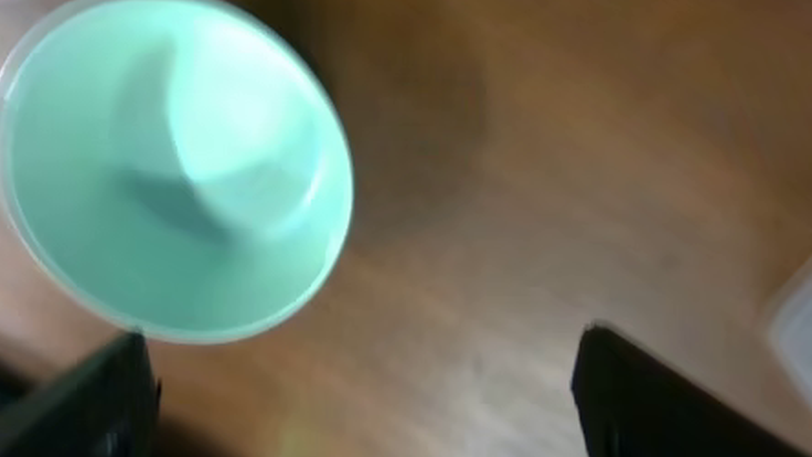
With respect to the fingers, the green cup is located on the left.
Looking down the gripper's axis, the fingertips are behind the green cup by 14.2 centimeters.
